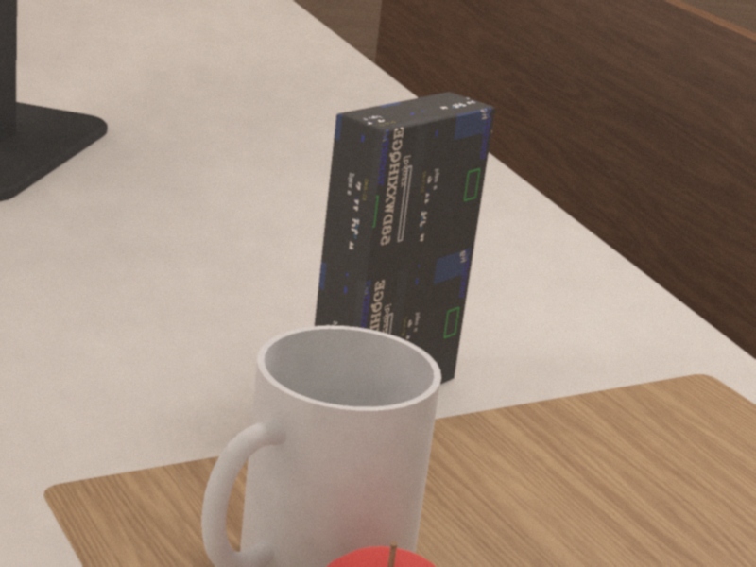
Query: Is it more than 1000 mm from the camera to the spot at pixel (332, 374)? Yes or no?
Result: No.
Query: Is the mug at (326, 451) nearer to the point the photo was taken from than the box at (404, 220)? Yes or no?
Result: Yes.
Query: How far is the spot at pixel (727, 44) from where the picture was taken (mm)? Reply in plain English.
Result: 1303 mm or so.
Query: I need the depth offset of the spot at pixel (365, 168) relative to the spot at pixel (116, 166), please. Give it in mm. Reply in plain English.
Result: Depth difference is -400 mm.
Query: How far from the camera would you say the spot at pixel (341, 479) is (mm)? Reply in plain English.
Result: Close to 570 mm.
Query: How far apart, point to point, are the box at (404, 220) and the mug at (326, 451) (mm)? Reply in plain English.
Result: approx 202 mm
